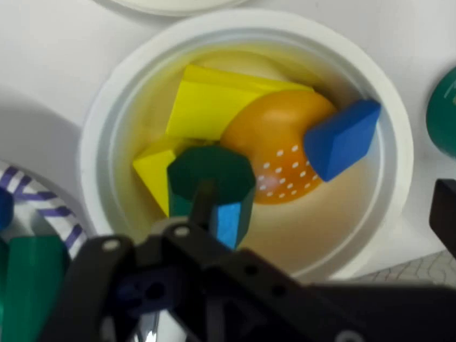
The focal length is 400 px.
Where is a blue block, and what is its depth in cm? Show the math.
Pixel: (343, 138)
Edge pixels: (309, 161), (379, 117)
Apparent size = sqrt((379 - 309)^2 + (161 - 117)^2) = 83 px
True size ≈ 3.9 cm
Depth = focal length * true size / apparent size = 400 * 3.9 / 83 = 18.8 cm
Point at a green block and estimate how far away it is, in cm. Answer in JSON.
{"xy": [219, 165], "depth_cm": 17.9}
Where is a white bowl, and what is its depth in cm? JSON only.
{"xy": [316, 231], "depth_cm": 21.9}
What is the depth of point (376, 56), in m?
0.23
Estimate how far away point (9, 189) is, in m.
0.20
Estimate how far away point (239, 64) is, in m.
0.20
